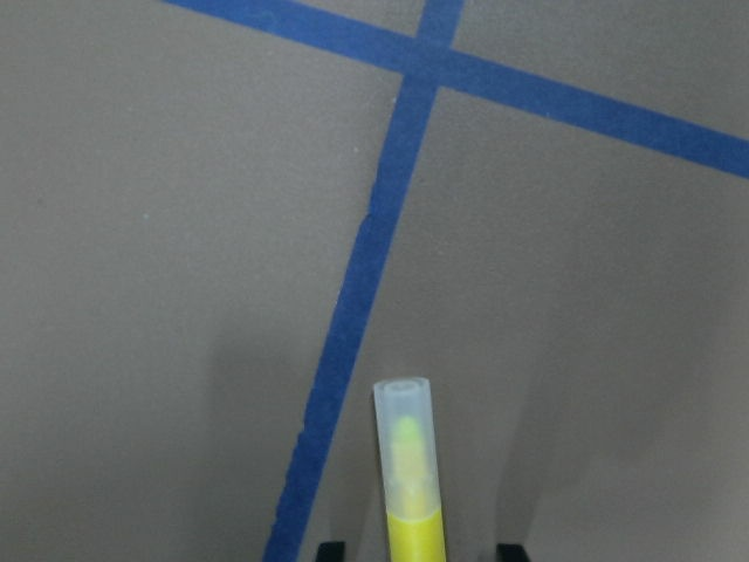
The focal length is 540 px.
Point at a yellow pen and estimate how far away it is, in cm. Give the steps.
Pixel: (402, 398)
Endpoints: (381, 474), (435, 469)
Size in the image = sqrt((435 - 381)**2 + (474 - 469)**2) = 54 px
Real size ~ 1.5 cm
Depth = focal length * real size / size in the image = 540 * 1.5 / 54 = 15.0 cm
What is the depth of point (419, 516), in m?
0.151
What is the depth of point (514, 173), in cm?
15.3
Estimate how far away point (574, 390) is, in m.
0.159
